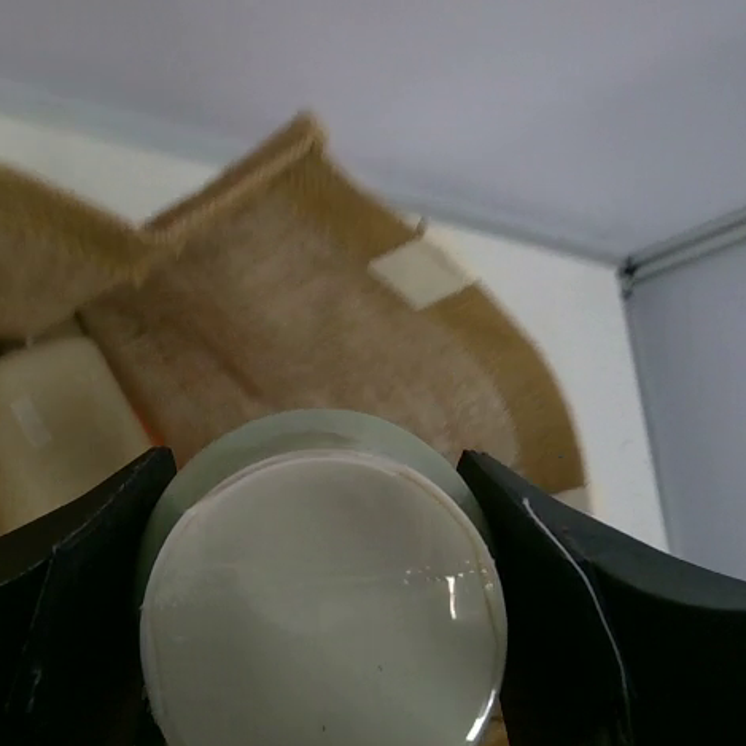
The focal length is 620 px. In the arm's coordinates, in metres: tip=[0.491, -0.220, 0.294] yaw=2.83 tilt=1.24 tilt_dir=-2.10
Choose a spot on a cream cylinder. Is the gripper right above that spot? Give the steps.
Cream cylinder: pixel (37, 425)
Where the gripper would land: (80, 536)
Offset right in the image ≈ -0.046 m
Offset up in the image ≈ 0.038 m
Image right, in the arm's axes = (cos(yaw), sin(yaw)) = (cos(2.83), sin(2.83)) = (-0.952, 0.307)
Image up, in the arm's axes = (-sin(yaw), cos(yaw)) = (-0.307, -0.952)
Move = offset right * image right + offset up * image up = -0.046 * (-0.952, 0.307) + 0.038 * (-0.307, -0.952) = (0.032, -0.050) m
Goal = tip + move = (0.491, -0.220) + (0.032, -0.050) = (0.523, -0.270) m
Length of the move = sqrt(0.032^2 + (-0.050)^2) = 0.059 m
Lined up (within 0.02 m)? 0.059 >= 0.02, so no
